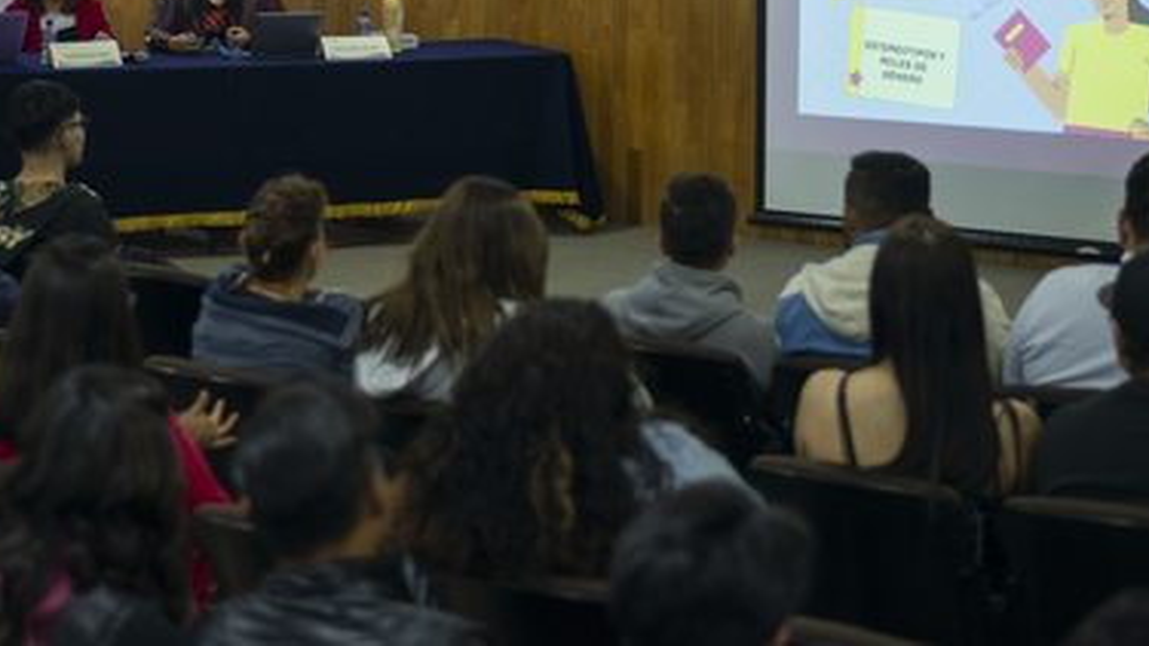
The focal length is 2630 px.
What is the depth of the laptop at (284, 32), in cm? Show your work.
Edges: (249, 34), (321, 35)
Physical size ~ 30.9 cm
Apparent size = sqrt((321 - 249)**2 + (35 - 34)**2) = 72 px
Depth = focal length * physical size / apparent size = 2630 * 30.9 / 72 = 1128.7 cm
